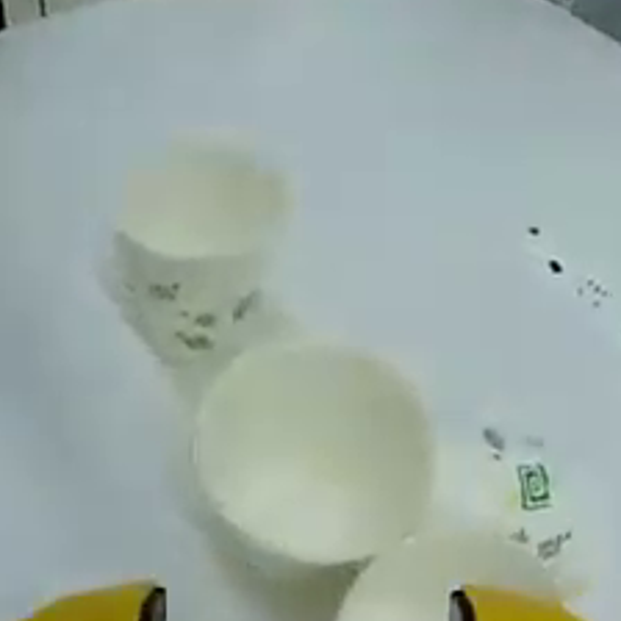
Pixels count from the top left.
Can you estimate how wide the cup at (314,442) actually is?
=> About 7.2 cm
